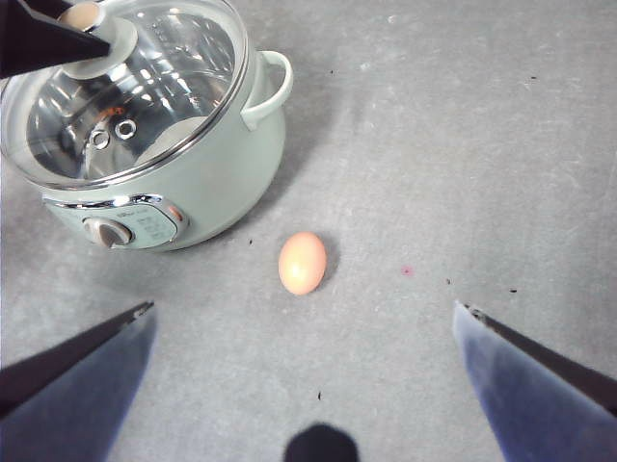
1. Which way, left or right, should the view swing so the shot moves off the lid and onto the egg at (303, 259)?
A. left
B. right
B
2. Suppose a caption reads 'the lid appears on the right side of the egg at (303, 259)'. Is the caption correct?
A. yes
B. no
B
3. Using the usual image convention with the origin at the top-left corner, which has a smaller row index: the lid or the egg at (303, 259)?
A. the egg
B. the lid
B
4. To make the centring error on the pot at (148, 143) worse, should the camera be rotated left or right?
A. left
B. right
B
